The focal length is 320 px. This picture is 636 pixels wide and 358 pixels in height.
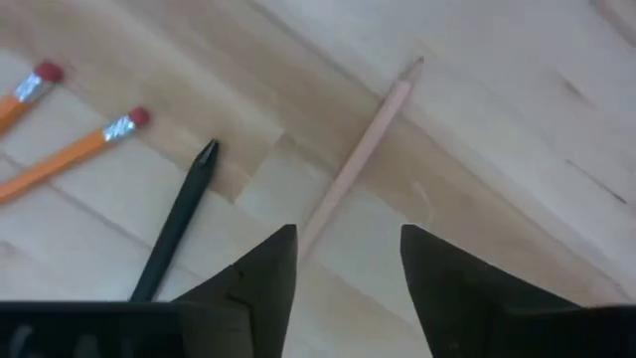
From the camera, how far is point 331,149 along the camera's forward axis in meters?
0.146

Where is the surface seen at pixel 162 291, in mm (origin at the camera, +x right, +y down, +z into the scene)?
(-81, 58, 167)

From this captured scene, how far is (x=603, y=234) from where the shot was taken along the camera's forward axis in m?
0.153

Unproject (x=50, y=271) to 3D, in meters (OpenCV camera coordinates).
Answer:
(-0.140, 0.048, 0.167)

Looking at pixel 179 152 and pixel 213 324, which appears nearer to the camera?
pixel 213 324

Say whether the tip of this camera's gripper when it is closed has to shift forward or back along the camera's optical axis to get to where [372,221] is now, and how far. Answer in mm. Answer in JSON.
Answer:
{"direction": "forward", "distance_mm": 45}

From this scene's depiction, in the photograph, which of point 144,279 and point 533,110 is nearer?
point 533,110

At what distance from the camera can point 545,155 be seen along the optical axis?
0.473 feet

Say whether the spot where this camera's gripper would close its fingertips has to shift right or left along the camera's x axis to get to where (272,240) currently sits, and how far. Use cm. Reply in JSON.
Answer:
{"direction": "left", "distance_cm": 2.3}

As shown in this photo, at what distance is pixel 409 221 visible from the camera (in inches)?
6.06

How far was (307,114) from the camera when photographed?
14.2 cm

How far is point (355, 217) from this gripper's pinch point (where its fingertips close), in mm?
46

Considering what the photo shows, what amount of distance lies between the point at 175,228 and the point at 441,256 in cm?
12.2

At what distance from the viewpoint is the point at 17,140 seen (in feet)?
0.487

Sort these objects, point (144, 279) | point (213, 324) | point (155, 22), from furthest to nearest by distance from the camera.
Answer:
point (144, 279) → point (155, 22) → point (213, 324)

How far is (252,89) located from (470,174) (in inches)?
4.14

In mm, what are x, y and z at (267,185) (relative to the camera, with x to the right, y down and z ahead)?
(-24, 2, 151)

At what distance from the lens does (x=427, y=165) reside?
5.78 inches

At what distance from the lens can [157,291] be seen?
0.547ft

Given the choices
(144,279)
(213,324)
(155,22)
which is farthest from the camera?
(144,279)

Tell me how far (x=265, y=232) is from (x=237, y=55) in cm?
8.2

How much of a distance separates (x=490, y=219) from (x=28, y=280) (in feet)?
0.780

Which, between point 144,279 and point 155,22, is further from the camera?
point 144,279

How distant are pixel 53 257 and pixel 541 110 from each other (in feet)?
0.803

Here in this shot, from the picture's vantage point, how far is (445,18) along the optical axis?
5.14 inches

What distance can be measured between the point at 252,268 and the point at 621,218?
0.578 ft

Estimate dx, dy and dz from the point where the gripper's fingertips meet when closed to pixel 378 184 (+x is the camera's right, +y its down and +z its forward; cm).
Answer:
(1.7, -1.7, 4.1)
